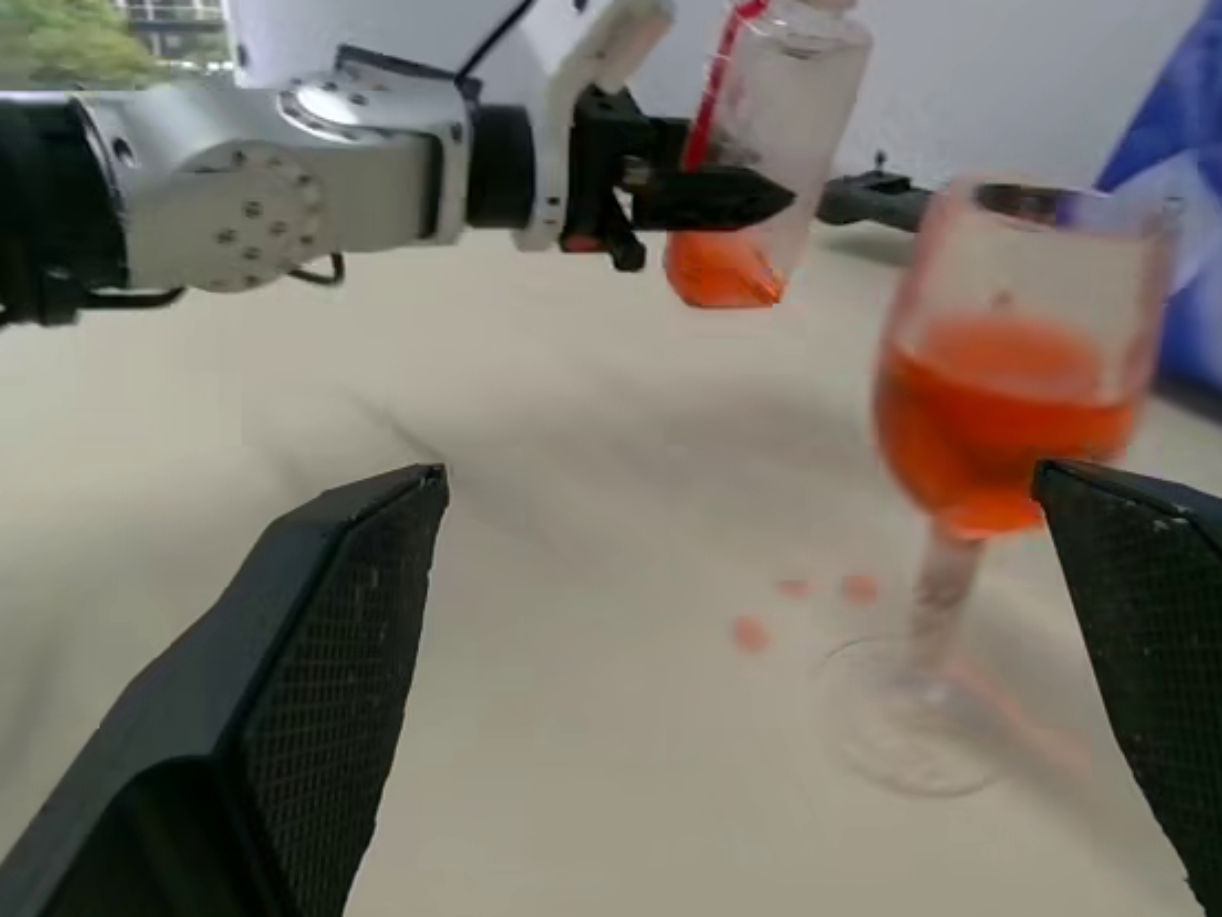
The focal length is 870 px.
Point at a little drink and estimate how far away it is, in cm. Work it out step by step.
Pixel: (725, 273)
Opposite edges: (665, 270), (771, 270)
Size in the image = 771 − 665 = 106 px
Actual size ≈ 5.2 cm
Depth = focal length × actual size ÷ size in the image = 870 × 5.2 ÷ 106 = 42.7 cm
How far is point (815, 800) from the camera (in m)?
0.270
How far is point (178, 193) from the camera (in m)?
0.280
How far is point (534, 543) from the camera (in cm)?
37.5
